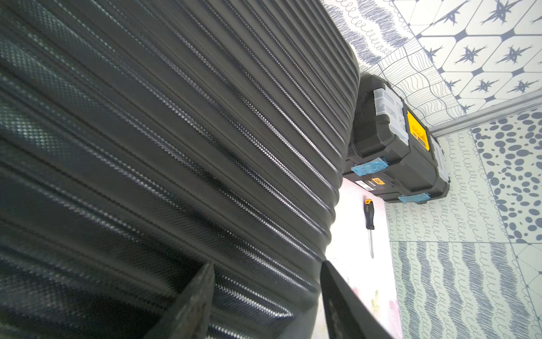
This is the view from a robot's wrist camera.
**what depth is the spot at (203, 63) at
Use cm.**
Around 11.3 cm

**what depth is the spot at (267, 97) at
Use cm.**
Around 13.6 cm

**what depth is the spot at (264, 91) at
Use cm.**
Around 13.5 cm

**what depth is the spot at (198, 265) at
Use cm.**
Around 8.8 cm

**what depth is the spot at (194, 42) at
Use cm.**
Around 11.2 cm

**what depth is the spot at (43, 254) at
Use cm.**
Around 6.1 cm

